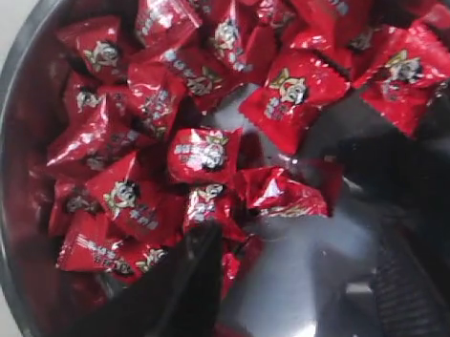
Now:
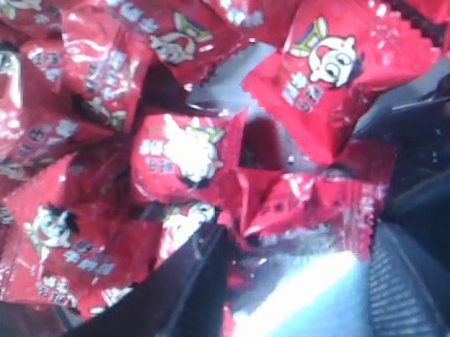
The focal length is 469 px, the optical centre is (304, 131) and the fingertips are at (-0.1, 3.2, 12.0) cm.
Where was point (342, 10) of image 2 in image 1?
[296, 63]
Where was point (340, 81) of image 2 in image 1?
[297, 101]
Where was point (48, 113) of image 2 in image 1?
[122, 126]
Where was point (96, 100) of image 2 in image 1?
[148, 120]
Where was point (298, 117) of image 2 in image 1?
[274, 125]
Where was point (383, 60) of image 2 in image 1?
[320, 90]
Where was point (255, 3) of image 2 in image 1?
[249, 59]
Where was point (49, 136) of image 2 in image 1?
[122, 140]
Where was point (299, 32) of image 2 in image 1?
[273, 75]
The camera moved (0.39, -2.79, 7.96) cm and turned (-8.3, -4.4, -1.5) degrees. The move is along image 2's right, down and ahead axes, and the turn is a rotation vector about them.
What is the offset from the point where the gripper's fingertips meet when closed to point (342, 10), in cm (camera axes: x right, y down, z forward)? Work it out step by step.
Match in image 1: (296, 63)
Lens distortion: small
Corrected for the turn = (296, 63) rotated by (8.3, 4.4, 1.5) degrees = (335, -8)
Shift in y = -8 - 10 = -18 px
Pixels from centre = -8 - 131 = -139 px
Depth = (focal length * move down - pixels from centre * move ahead) / shift = (469 * (-2.79) - (-139) * 7.96) / (-18) = (-1308.51 - (-1106.44)) / (-18) = -202.07 / (-18) = 11.2 cm
Right of the camera = (x - centre x) * depth / focal length = (342 - 304) * 11.2 / 469 = 0.9 cm
Down from the camera = (y - centre y) * depth / focal length = (10 - 131) * 11.2 / 469 = -2.9 cm
Offset = (right, down, depth) - fingertips = (0.9, -2.9, 11.2) - (-0.1, 3.2, 12.0) = (1.0, -6.1, -0.8) cm
If I closed now, would that point be between the fingertips? no
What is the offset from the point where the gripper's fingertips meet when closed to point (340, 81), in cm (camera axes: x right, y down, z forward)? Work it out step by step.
Match in image 1: (297, 101)
Lens distortion: small
Corrected for the turn = (297, 101) rotated by (8.3, 4.4, 1.5) degrees = (335, 32)
Shift in y = 32 - 81 = -49 px
Pixels from centre = 32 - 131 = -99 px
Depth = (focal length * move down - pixels from centre * move ahead) / shift = (469 * (-2.79) - (-99) * 7.96) / (-49) = (-1308.51 - (-788.04)) / (-49) = -520.47 / (-49) = 10.6 cm
Right of the camera = (x - centre x) * depth / focal length = (340 - 304) * 10.6 / 469 = 0.8 cm
Down from the camera = (y - centre y) * depth / focal length = (81 - 131) * 10.6 / 469 = -1.1 cm
Offset = (right, down, depth) - fingertips = (0.8, -1.1, 10.6) - (-0.1, 3.2, 12.0) = (0.9, -4.3, -1.4) cm
If I closed now, would that point be between the fingertips? no
